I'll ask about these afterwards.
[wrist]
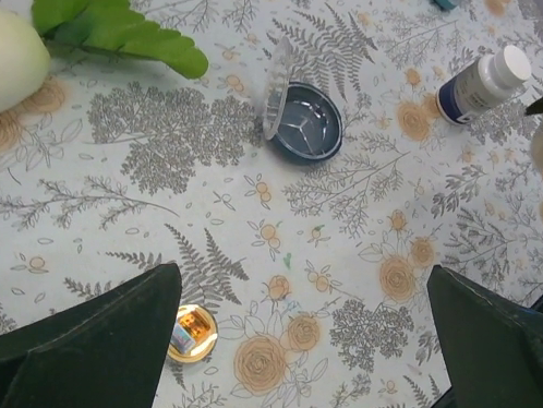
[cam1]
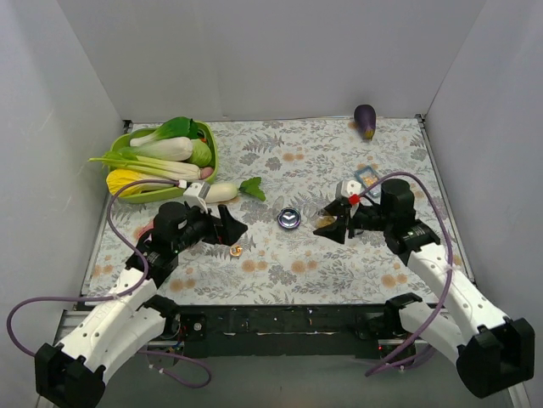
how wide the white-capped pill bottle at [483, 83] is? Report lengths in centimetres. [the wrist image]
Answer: Approx. 5.0 centimeters.
